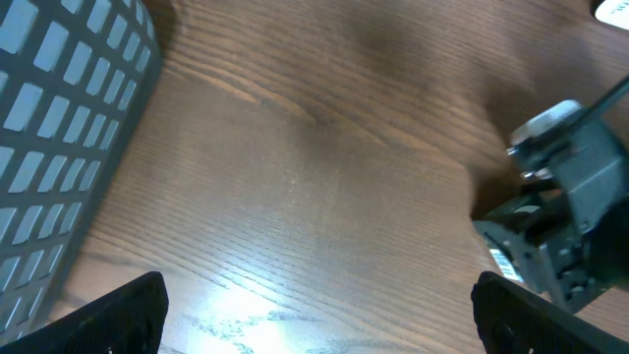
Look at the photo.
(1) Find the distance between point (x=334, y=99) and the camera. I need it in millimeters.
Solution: 326mm
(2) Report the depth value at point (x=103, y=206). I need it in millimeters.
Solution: 310mm
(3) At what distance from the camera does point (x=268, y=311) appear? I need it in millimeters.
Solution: 307mm
